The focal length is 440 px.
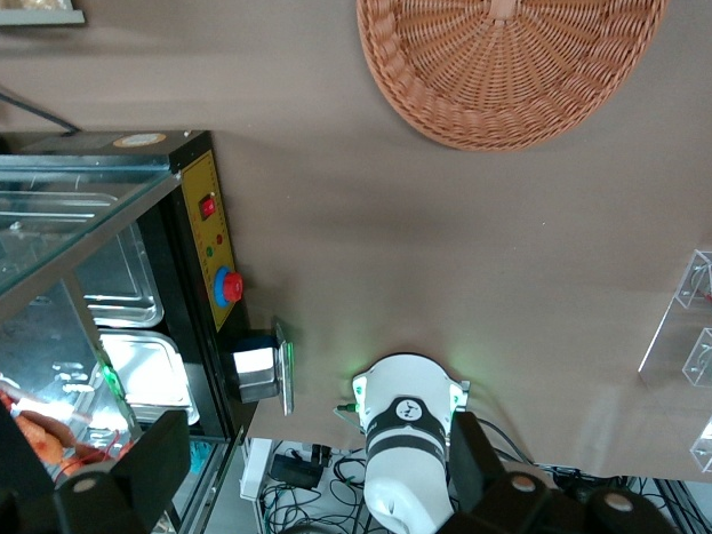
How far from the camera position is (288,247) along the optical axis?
2.173 feet

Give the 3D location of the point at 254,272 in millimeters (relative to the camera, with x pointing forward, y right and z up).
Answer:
(692, -159, -9)

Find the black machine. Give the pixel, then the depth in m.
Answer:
(192, 242), 0.536 m

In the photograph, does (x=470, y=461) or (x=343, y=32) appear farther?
(x=343, y=32)

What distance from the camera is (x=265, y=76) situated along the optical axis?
0.543m

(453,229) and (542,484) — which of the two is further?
(453,229)

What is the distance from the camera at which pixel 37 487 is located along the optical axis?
33.1 centimetres

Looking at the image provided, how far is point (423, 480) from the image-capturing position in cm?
54.0

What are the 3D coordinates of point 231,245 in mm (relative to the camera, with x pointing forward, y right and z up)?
(670, -188, 33)

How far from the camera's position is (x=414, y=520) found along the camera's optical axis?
1.674 ft

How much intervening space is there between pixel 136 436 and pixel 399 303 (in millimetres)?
395

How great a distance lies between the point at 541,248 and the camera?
0.616 m

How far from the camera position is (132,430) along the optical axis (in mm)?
469

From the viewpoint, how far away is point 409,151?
569 millimetres

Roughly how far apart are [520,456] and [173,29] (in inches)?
34.70

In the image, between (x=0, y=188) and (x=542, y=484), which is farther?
(x=0, y=188)

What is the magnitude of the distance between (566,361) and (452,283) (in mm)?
241

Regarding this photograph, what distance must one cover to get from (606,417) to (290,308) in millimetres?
577
